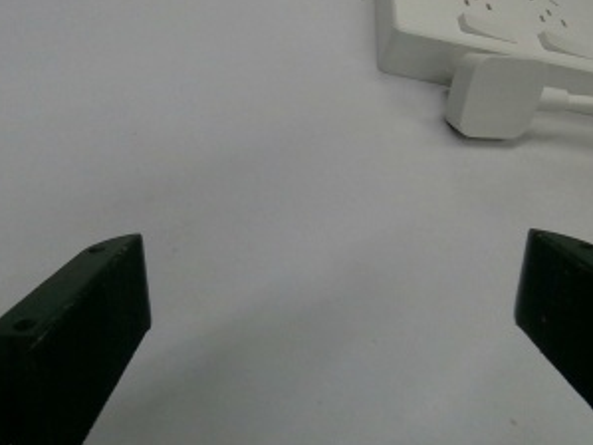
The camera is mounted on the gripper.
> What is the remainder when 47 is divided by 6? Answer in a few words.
The remainder is 5
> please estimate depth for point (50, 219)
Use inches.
5.6
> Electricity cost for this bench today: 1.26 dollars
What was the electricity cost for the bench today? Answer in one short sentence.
The electricity cost for the bench today was 1.26 dollars.
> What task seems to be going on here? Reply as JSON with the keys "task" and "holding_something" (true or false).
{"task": "possibly handling a plug at a power strip", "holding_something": false}
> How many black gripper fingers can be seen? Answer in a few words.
Two fingers
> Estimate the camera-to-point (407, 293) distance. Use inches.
5.9
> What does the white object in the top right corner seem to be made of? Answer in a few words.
Hard white plastic
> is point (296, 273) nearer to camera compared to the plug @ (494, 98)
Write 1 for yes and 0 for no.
1
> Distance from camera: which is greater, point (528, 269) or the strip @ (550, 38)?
strip @ (550, 38)
